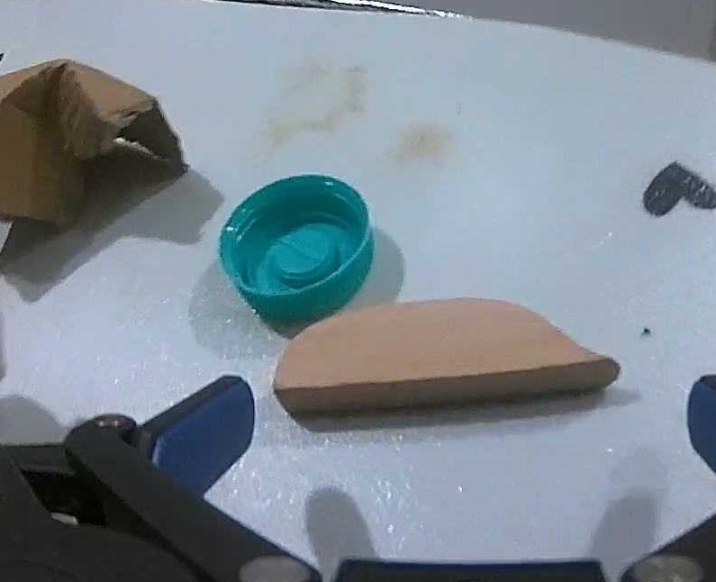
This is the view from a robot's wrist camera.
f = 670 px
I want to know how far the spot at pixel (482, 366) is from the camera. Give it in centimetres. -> 16.9 centimetres
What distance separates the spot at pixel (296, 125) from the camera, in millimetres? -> 271 millimetres
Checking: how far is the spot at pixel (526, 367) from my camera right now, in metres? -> 0.165 metres
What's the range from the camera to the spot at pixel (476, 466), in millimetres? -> 169 millimetres
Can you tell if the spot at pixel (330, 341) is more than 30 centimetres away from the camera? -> no
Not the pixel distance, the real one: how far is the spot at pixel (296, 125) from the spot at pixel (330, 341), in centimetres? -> 12.0 centimetres
